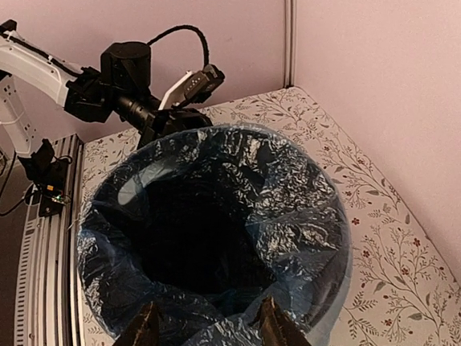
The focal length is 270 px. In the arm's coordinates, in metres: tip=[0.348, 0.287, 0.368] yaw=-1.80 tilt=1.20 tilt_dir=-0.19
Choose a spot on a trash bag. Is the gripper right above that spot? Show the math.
Trash bag: pixel (174, 212)
Where the gripper would land: (222, 341)
Offset right in the image ≈ -0.056 m
Offset up in the image ≈ 0.167 m
Image right, in the arm's axes = (cos(yaw), sin(yaw)) = (cos(-1.80), sin(-1.80)) = (-0.227, -0.974)
Image up, in the arm's axes = (-sin(yaw), cos(yaw)) = (0.974, -0.227)
Move = offset right × image right + offset up × image up = -0.056 × (-0.227, -0.974) + 0.167 × (0.974, -0.227) = (0.175, 0.017) m
New position = tip + move = (0.348, 0.287) + (0.175, 0.017) = (0.523, 0.304) m
Length of the move = √(0.175² + 0.017²) = 0.176 m
Lined up (within 0.02 m)? 0.176 ≥ 0.02, so no
